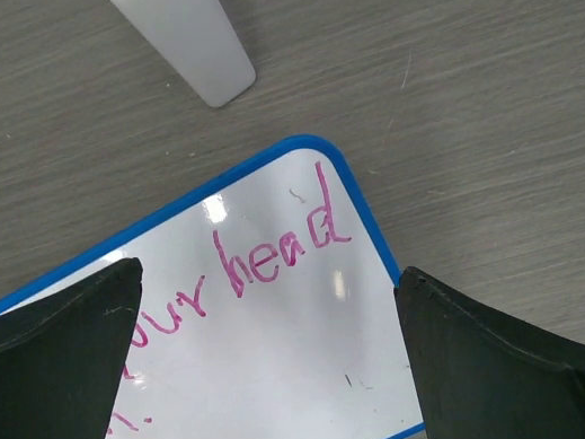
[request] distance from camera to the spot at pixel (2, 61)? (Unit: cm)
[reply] I'd estimate 38.8 cm.
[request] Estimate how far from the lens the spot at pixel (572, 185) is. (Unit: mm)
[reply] Its depth is about 313 mm.
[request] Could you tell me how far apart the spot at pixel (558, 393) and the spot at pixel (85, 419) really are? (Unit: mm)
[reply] About 101 mm, straight-line.
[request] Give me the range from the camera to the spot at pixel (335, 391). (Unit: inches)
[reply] I'd estimate 10.2 in.
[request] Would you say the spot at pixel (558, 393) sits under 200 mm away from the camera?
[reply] Yes.
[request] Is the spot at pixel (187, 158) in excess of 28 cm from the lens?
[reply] Yes.
